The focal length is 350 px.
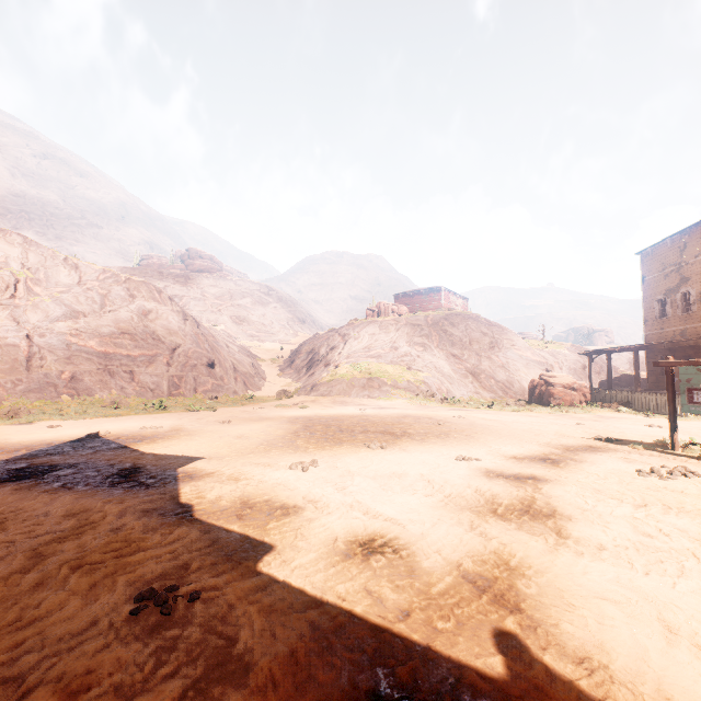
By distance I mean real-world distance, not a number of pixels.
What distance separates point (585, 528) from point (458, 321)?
30470 mm

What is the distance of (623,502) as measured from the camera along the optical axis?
482 centimetres

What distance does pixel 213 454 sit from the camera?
8484 millimetres

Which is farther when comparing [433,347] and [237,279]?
[237,279]

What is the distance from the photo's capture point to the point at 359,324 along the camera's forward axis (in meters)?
36.6

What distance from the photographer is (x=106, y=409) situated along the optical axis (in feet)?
55.6

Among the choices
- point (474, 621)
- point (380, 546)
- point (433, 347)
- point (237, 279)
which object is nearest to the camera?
point (474, 621)

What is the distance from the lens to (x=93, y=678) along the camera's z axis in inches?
86.5

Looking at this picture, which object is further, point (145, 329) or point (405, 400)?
point (145, 329)

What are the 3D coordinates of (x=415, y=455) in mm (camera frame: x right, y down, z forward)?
(1551, 2490, 8344)

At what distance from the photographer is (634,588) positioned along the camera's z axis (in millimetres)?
3184

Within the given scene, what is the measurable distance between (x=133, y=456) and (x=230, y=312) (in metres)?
53.1

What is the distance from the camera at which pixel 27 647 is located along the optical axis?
246 centimetres

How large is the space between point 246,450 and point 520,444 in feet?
24.3

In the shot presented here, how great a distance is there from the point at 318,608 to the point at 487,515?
2900mm

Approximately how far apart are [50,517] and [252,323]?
55530 millimetres

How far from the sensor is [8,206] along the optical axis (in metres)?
69.4

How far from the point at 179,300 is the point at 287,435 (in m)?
53.5

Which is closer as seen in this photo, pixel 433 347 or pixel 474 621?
pixel 474 621

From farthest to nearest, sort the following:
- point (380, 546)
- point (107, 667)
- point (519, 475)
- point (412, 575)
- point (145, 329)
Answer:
point (145, 329)
point (519, 475)
point (380, 546)
point (412, 575)
point (107, 667)

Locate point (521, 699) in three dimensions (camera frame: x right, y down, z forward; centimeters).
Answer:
(102, 207, 208)

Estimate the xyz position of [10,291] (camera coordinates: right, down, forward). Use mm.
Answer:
(-21256, -3662, 21906)

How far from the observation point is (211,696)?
2.10 m
